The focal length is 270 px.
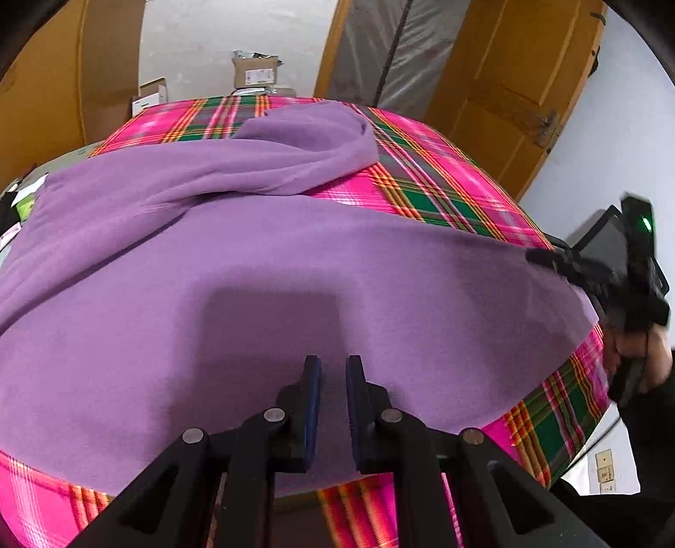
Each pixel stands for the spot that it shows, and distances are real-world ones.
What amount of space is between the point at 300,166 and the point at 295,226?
6.4 centimetres

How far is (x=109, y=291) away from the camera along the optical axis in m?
0.13

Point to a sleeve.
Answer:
[295, 150]

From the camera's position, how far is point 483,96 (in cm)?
102.4

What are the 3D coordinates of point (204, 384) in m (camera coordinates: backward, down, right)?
(-0.110, 0.053, -0.066)

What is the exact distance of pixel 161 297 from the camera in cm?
13.5

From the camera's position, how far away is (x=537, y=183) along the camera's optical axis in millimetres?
945

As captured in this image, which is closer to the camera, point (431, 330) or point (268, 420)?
point (268, 420)

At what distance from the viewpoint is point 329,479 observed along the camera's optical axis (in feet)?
0.30

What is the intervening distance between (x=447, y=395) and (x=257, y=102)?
596 millimetres

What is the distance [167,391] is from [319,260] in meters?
0.12

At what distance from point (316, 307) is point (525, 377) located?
162 millimetres

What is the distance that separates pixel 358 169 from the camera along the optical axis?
27.8cm

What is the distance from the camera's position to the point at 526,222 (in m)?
0.37

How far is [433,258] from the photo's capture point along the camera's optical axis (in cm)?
20.0

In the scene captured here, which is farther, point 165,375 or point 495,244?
point 495,244

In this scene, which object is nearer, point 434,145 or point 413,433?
point 413,433

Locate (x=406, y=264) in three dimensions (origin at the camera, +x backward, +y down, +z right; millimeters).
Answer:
(-187, -7, 49)

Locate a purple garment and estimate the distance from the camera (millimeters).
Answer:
(234,267), 157 millimeters
